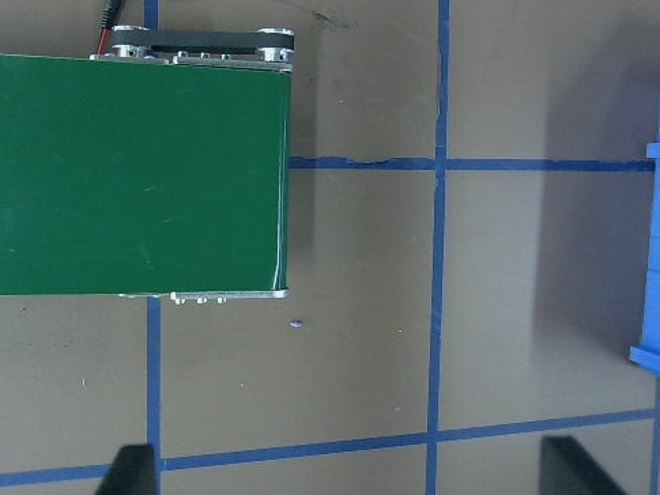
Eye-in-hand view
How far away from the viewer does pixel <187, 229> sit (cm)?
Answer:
Approx. 41.2 cm
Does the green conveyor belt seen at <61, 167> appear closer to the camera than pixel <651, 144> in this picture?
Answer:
Yes
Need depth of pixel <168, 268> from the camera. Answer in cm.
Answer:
Approx. 41.0 cm
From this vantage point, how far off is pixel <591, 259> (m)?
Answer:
Approx. 0.591 m
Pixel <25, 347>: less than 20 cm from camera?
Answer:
No
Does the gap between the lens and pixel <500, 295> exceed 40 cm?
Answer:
Yes
